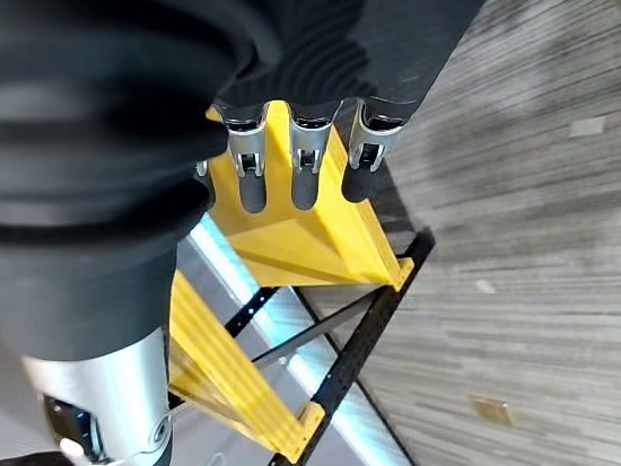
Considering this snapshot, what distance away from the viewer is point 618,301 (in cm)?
65.6

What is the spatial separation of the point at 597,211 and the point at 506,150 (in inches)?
6.55

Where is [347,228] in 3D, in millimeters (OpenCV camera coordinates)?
(64, -7, 638)

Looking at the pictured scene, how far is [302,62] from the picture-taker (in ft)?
0.266

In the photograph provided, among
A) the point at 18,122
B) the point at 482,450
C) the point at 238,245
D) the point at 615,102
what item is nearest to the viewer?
the point at 18,122

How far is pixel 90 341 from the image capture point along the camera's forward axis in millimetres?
62

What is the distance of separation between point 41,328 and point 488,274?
82.6cm

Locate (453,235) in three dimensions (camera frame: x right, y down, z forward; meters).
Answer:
(0.291, 0.006, 0.756)

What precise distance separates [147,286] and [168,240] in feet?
0.035

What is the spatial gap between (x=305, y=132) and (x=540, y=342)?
0.865 metres

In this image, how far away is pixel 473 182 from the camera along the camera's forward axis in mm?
671

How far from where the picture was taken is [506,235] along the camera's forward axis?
69.7cm

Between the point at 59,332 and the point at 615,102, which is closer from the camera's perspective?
the point at 59,332

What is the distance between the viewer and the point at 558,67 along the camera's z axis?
0.516 metres

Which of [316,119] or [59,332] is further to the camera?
[316,119]

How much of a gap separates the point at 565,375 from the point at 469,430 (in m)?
0.456

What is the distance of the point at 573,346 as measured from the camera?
2.493 ft

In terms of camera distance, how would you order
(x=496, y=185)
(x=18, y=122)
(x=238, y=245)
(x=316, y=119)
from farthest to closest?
(x=238, y=245) > (x=496, y=185) > (x=316, y=119) > (x=18, y=122)

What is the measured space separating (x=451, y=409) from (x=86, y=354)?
1.277m

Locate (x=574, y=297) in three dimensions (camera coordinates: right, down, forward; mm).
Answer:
(490, 122, 696)

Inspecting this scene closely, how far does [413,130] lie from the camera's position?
67.2 cm

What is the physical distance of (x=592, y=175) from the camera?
56.8 cm

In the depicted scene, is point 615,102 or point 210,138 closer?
point 210,138
